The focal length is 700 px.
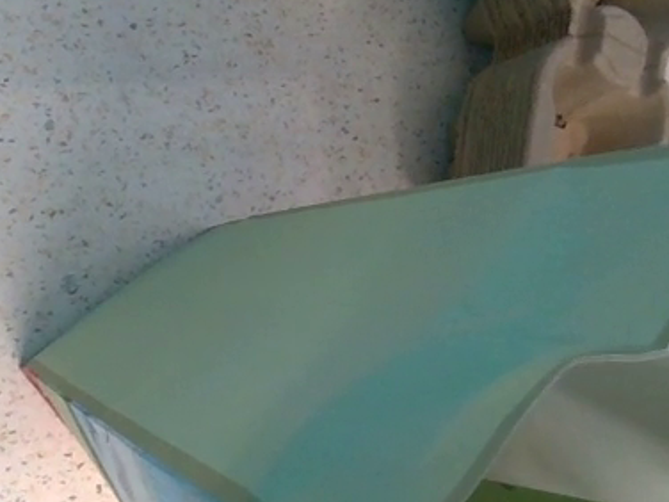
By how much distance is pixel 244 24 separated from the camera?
35.3cm

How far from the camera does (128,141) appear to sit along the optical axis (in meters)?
0.320

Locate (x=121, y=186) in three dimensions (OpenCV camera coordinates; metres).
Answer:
(-0.099, -0.030, 0.317)

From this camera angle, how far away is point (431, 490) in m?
0.085

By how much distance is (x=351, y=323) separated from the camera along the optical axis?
142 millimetres

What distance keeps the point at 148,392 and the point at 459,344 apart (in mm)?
90

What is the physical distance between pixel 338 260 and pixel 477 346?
0.242ft

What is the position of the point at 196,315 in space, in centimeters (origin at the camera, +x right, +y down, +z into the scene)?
(-4.2, 2.0, 20.6)

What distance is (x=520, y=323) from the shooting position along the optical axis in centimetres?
11.0

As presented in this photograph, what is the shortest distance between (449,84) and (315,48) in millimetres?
91

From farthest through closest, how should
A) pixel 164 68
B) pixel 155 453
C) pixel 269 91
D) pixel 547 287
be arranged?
pixel 269 91 → pixel 164 68 → pixel 155 453 → pixel 547 287

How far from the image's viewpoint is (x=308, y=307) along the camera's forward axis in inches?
6.42

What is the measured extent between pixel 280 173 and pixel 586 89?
0.162 metres

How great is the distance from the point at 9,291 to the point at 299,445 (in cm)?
22.5

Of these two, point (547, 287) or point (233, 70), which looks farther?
point (233, 70)

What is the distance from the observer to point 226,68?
0.347 m

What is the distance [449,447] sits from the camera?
0.091 metres

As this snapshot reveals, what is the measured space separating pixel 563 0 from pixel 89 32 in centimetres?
22.3

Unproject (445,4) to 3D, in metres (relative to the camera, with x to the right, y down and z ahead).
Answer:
(0.065, -0.145, 0.421)

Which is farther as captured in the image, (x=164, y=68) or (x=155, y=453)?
(x=164, y=68)

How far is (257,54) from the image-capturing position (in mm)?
356

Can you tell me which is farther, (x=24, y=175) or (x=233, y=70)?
(x=233, y=70)

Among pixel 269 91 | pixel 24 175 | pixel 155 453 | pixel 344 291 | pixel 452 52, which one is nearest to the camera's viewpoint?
pixel 155 453
